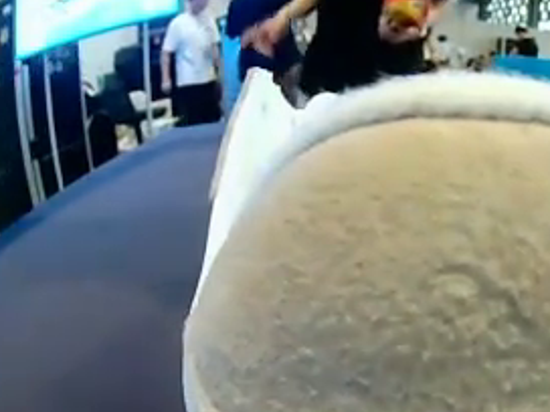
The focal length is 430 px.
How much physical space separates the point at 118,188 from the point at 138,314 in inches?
12.32

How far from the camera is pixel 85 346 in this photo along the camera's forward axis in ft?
0.676

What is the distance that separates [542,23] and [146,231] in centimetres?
711.8

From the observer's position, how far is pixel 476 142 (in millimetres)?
40

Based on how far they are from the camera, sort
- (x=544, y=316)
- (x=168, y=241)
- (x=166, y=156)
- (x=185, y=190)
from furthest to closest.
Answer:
(x=166, y=156) → (x=185, y=190) → (x=168, y=241) → (x=544, y=316)

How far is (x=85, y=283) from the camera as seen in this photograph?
0.276m

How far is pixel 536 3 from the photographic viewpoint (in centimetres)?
539.8

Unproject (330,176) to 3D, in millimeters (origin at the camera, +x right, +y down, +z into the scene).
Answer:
(6, -3, 45)

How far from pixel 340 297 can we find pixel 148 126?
369.4 cm

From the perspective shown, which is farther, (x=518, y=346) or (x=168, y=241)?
(x=168, y=241)

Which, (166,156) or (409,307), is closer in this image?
(409,307)

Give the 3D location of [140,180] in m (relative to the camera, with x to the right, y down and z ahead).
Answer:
(-0.172, -0.037, 0.524)

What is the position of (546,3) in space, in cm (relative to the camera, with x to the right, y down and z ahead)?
(394.8, -356.8, 532.8)

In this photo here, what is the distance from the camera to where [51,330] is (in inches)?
8.91

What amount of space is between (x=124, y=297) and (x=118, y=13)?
2.031 meters

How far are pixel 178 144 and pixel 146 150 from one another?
0.059 metres

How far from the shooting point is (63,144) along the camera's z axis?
107.64 inches

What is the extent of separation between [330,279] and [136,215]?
1.249ft

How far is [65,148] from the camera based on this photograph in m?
2.762

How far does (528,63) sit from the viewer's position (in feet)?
1.573

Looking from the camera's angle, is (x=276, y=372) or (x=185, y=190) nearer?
(x=276, y=372)

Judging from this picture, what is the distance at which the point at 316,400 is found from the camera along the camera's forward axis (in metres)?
0.043

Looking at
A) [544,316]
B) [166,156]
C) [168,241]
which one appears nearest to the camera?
[544,316]
